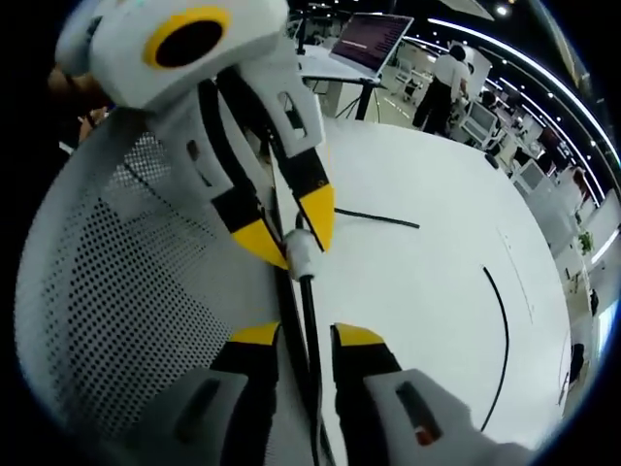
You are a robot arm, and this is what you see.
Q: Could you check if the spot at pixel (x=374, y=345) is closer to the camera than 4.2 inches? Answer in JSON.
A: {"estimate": true}
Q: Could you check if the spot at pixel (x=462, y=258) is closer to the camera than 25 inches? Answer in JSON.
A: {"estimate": true}
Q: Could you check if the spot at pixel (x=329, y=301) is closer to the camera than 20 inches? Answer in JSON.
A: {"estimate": true}
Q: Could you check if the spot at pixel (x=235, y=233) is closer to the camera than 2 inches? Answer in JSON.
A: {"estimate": false}
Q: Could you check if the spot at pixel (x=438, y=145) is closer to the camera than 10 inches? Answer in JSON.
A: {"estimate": false}
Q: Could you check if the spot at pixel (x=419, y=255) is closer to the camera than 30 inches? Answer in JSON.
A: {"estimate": true}
